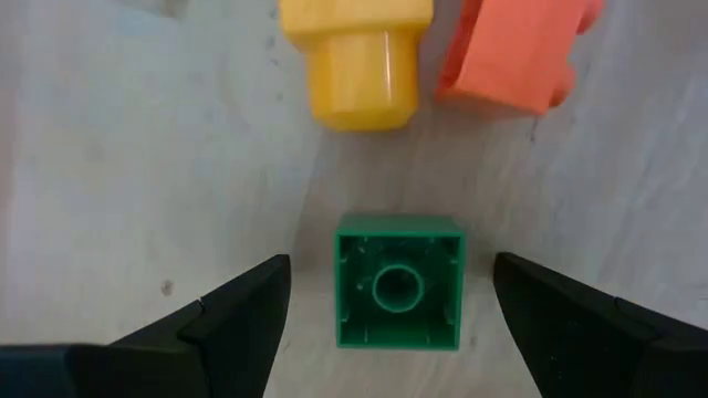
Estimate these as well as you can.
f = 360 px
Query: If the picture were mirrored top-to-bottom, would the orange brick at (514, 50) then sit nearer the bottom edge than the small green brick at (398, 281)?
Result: yes
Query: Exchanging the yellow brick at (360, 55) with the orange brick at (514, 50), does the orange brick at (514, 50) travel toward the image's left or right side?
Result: left
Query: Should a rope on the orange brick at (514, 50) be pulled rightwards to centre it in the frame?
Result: no
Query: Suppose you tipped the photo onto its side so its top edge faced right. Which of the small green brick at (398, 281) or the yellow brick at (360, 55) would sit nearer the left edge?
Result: the small green brick
